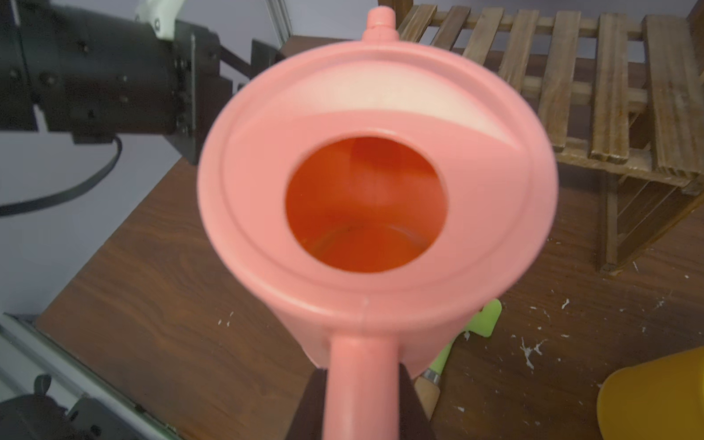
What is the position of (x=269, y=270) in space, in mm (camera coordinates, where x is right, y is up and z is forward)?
(-17, -10, 61)

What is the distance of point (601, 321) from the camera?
30.0 cm

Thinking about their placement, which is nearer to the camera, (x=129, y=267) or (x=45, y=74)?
(x=45, y=74)

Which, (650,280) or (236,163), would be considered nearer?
(236,163)

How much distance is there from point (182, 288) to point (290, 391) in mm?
201

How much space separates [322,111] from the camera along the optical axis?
0.287 feet

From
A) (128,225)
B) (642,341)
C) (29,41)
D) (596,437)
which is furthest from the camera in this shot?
(128,225)

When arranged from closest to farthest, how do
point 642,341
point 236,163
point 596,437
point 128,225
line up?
point 236,163 < point 596,437 < point 642,341 < point 128,225

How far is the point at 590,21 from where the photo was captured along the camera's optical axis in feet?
0.977

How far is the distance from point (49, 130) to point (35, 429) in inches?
8.39

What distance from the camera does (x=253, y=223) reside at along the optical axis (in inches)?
2.66

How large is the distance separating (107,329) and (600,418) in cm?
54.2

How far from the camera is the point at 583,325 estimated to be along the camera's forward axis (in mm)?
301

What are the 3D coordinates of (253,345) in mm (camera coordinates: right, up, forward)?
(-113, -134, 342)

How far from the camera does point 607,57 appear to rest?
26.4 centimetres

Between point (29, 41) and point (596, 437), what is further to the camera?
point (596, 437)

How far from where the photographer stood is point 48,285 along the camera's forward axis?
429 millimetres

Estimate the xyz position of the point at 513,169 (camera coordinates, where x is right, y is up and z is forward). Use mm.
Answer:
(40, 12, 76)

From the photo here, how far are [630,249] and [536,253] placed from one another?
32.3 cm

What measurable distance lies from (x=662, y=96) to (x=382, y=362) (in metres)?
0.311

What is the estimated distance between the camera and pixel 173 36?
15.9 centimetres

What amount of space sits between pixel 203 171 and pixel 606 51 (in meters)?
0.353

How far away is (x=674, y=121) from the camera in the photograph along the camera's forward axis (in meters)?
0.220
